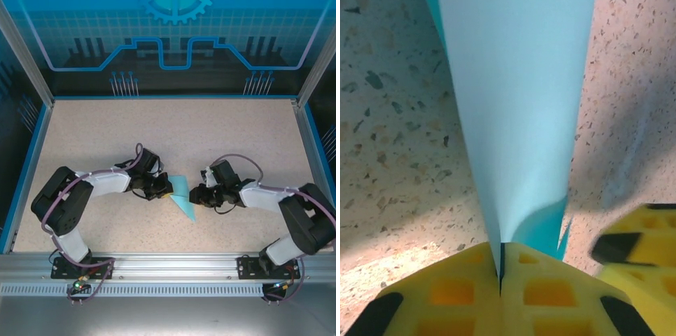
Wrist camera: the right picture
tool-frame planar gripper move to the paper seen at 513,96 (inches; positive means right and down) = (0.1, -1.5)
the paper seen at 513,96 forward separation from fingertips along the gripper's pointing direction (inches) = 1.3
